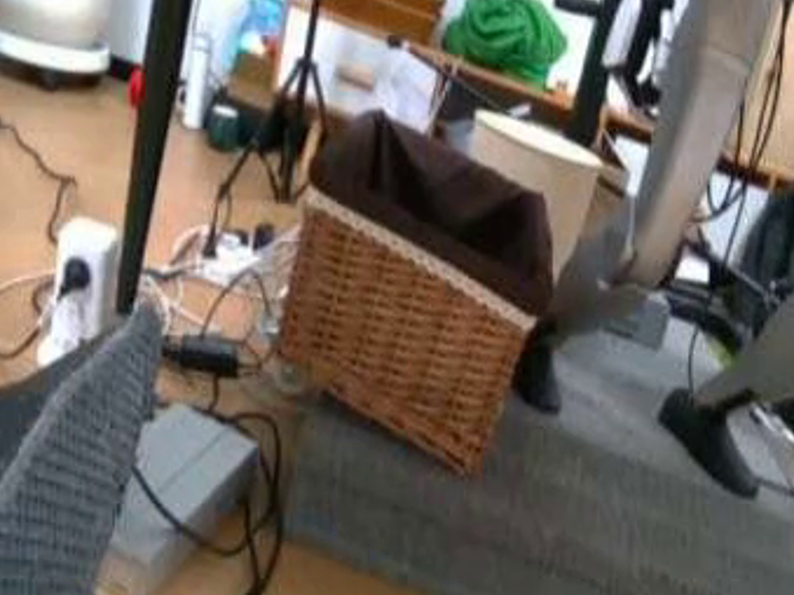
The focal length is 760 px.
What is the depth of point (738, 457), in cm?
121.4
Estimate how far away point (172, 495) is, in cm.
88.9
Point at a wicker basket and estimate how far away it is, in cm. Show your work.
Pixel: (399, 333)
Endpoints: (293, 273), (505, 398)
Span in pixels = √((505 − 293)² + (398 − 273)²) = 246 px
Actual span ≈ 29.5 cm
Depth = focal length × actual span ÷ span in pixels = 760 × 29.5 ÷ 246 = 91.1 cm
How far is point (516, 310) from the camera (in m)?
0.94
